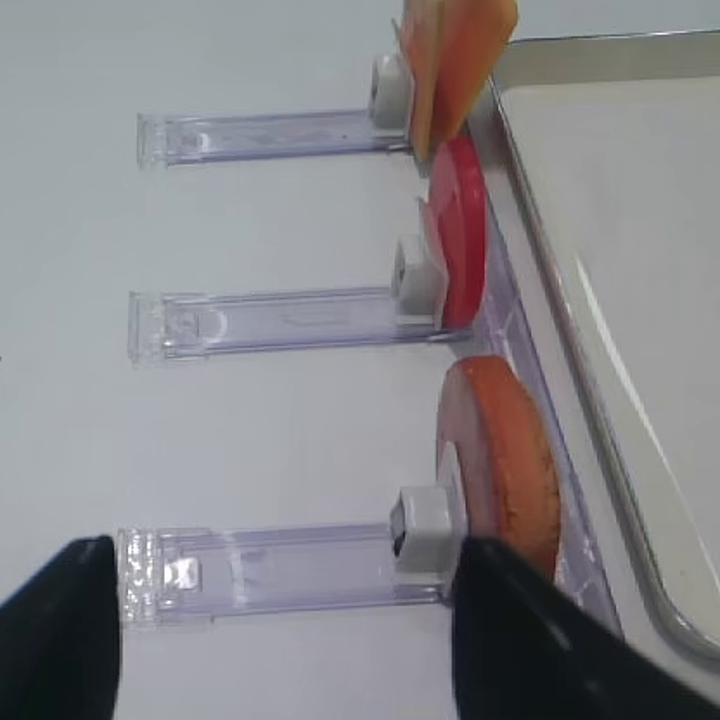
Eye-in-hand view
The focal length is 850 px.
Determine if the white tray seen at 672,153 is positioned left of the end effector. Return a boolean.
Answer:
False
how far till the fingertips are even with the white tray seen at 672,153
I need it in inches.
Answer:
14.9 in from the fingertips.
